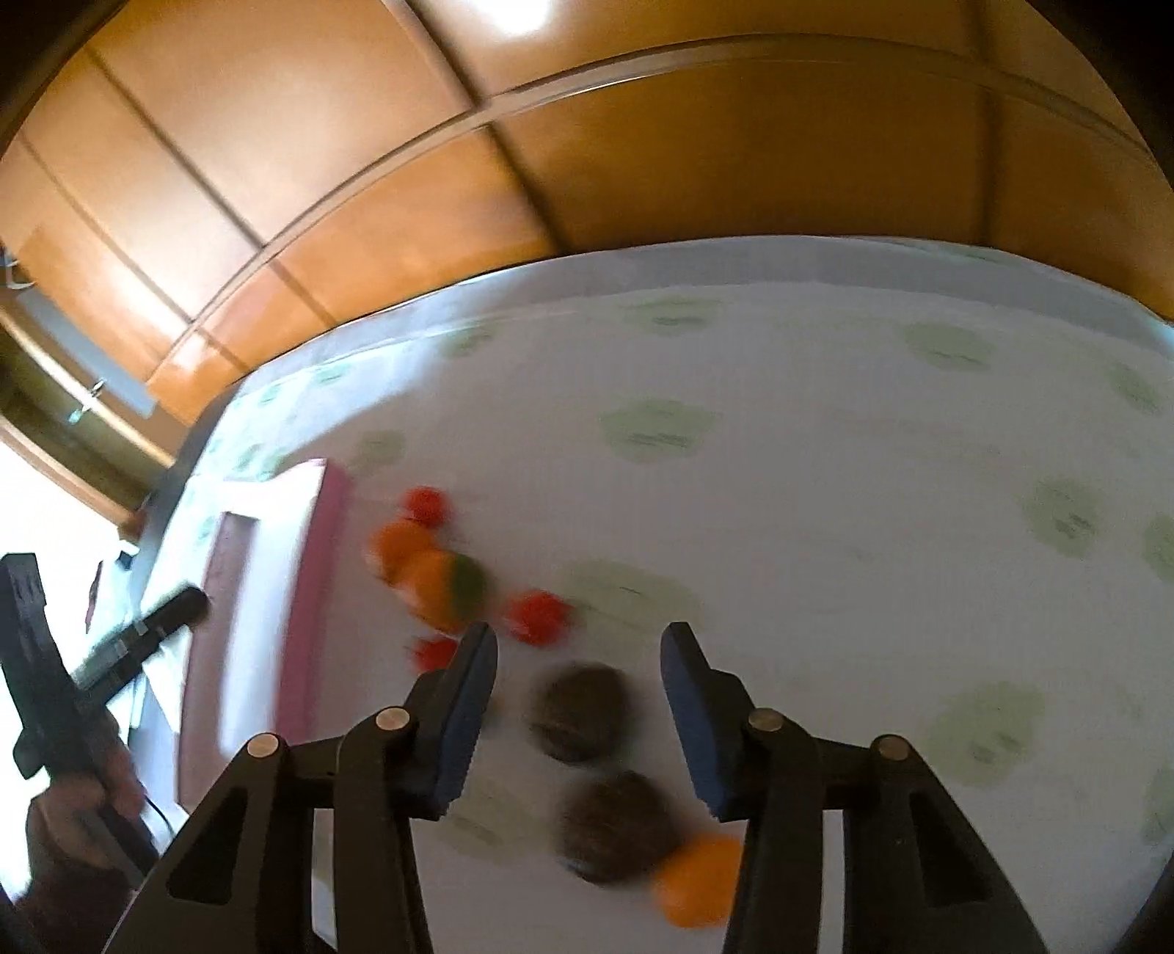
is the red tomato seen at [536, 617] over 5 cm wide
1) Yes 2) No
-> 2) No
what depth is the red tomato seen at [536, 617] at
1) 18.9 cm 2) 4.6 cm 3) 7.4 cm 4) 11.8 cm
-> 1) 18.9 cm
